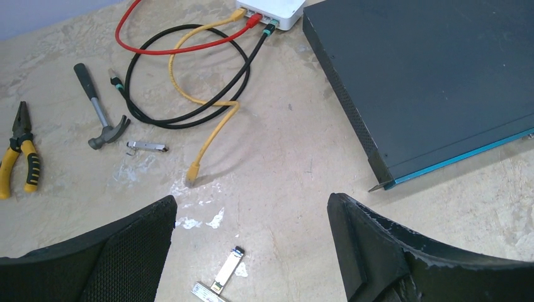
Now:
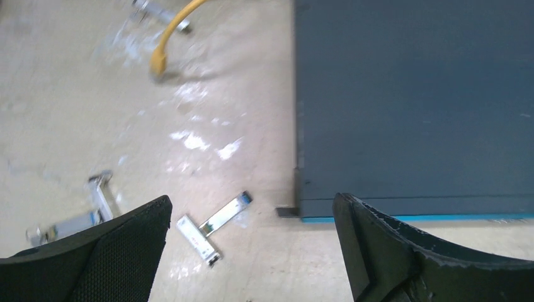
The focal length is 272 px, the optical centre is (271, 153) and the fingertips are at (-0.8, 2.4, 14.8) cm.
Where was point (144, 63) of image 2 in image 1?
[142, 180]
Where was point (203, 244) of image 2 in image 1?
[217, 300]
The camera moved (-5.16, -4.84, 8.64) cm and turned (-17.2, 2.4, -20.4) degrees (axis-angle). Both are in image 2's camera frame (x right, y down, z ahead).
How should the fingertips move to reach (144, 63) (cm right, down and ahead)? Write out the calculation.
Match in image 1: (142, 180)
Lens distortion: small, but the point shifts too little to triangulate reliably
Estimated depth ≈ 27.5 cm
Right of the camera ≈ -13.0 cm
Down from the camera ≈ -9.2 cm
From the fingertips = (right, down, depth) - fingertips = (-13.0, -9.2, 27.5) - (-0.8, 2.4, 14.8) = (-12.2, -11.6, 12.7) cm
Would closing now pinch that exact spot? no
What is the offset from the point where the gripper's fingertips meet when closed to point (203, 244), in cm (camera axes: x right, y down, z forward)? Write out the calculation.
Match in image 1: (217, 300)
Lens distortion: small
Without the rotation = (217, 300) rotated by (17.2, -2.4, 20.4) degrees = (180, 183)
Shift in y = 183 - 244 = -61 px
Pixels from centre = 183 - 153 = 30 px
Depth = (focal length · move down - pixels from centre · move ahead) / shift = (272 · (-4.84) - 30 · 8.64) / (-61) = (-1316.48 - 259.2) / (-61) = -1575.68 / (-61) = 25.8 cm
Right of the camera = (x - centre x) · depth / focal length = (203 - 271) · 25.8 / 272 = -6.5 cm
Down from the camera = (y - centre y) · depth / focal length = (244 - 153) · 25.8 / 272 = 8.6 cm
From the fingertips = (right, down, depth) - fingertips = (-6.5, 8.6, 25.8) - (-0.8, 2.4, 14.8) = (-5.7, 6.2, 11.0) cm
Would closing now pinch that exact spot? no
